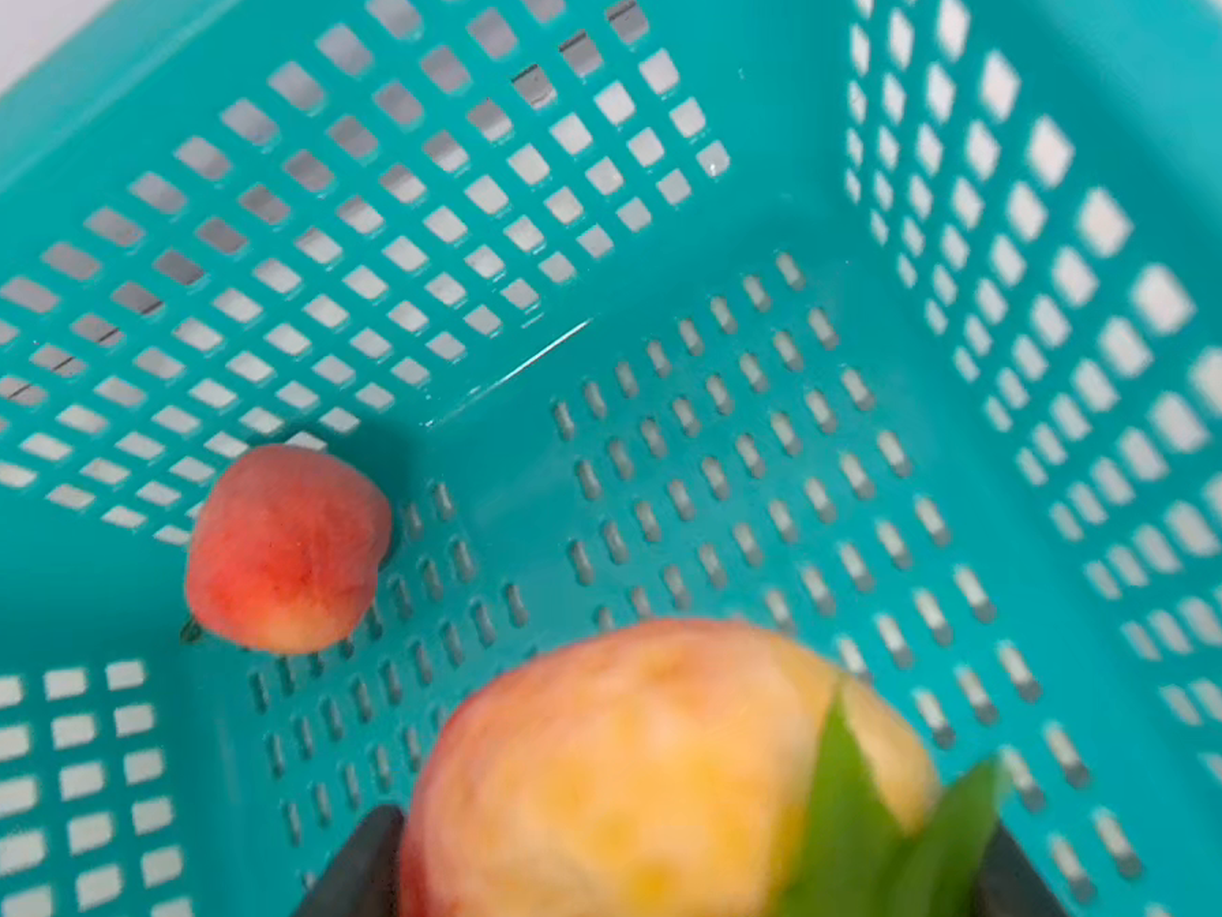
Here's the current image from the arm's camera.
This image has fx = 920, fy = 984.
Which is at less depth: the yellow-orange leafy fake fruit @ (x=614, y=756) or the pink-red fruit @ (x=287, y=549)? yellow-orange leafy fake fruit
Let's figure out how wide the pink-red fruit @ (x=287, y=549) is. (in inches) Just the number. 1.5
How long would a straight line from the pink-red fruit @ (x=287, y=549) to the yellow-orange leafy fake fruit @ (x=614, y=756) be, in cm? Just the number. 14.1
